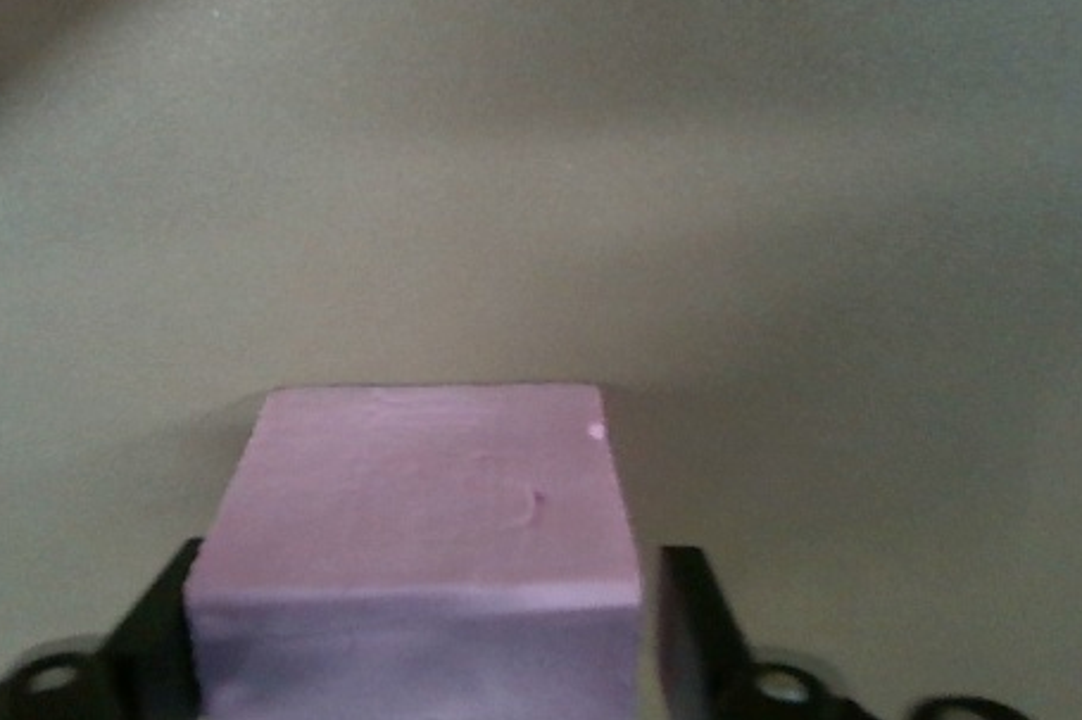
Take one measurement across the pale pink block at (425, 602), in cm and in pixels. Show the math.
Actual span ~ 6.0 cm
Endpoints: (186, 602), (638, 602)
Apparent span = 638 - 186 = 452 px
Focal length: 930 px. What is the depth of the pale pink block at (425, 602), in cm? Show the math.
Distance from the camera = focal length * actual span / apparent span = 930 * 6.0 / 452 = 12.3 cm
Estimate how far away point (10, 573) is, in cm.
19.3
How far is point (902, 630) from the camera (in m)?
0.198
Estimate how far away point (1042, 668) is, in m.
0.202
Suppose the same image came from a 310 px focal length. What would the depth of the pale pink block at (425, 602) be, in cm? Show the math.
Distance from the camera = focal length * actual span / apparent span = 310 * 6.0 / 452 = 4.1 cm
